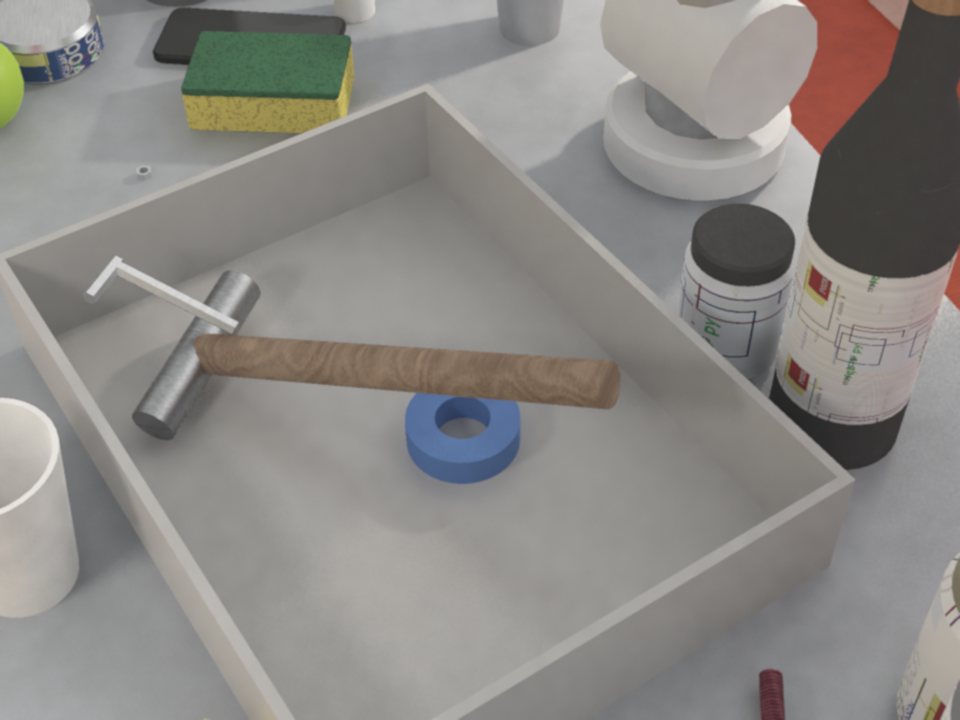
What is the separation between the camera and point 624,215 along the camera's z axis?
94.1 cm

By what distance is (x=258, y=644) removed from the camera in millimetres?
713

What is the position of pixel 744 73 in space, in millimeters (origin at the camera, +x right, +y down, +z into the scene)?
(168, -182, 883)

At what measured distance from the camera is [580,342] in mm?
857

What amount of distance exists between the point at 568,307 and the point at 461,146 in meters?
0.130

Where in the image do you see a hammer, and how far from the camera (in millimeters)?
[357,367], 752 millimeters

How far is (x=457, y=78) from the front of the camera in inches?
41.33

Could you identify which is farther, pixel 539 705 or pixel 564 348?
pixel 564 348

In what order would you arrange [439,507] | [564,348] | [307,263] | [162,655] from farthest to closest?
[307,263], [564,348], [439,507], [162,655]

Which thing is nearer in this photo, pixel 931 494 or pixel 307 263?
pixel 931 494

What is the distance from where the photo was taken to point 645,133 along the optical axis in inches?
37.22

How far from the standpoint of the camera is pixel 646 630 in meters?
0.660

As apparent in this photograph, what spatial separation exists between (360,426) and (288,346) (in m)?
0.068

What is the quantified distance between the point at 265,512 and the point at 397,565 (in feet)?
0.272

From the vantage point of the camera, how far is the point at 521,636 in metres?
0.715

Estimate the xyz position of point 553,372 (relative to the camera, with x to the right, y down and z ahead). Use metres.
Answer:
(0.037, 0.006, 0.691)

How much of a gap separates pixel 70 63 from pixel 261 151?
256 millimetres

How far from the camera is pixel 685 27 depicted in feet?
2.880
